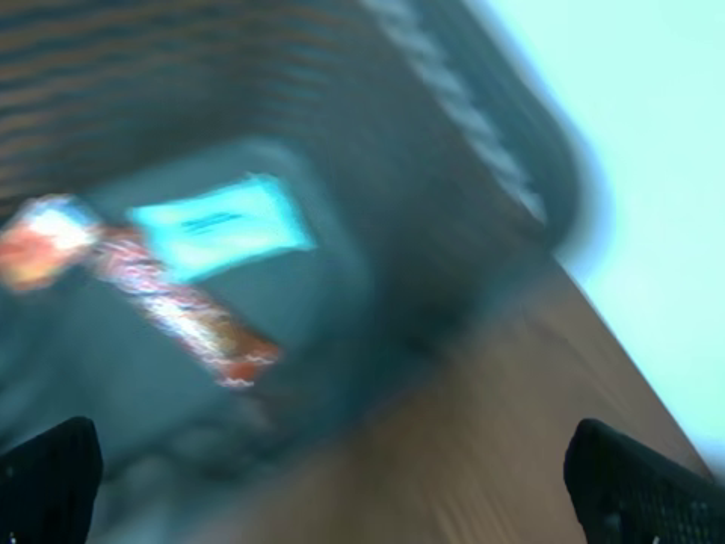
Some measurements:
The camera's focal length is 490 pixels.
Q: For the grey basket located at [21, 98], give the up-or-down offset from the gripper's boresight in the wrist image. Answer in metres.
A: Up by 0.035 m.
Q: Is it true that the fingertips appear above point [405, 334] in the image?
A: No.
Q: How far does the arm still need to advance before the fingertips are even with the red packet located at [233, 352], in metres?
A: 0.288 m.
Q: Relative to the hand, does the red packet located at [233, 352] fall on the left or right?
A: Left.
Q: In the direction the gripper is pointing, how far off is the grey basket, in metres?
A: 0.260 m.
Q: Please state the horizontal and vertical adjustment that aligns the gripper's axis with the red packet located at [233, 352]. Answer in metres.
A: Left by 0.086 m / down by 0.183 m.
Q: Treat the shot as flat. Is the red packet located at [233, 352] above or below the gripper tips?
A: Above.
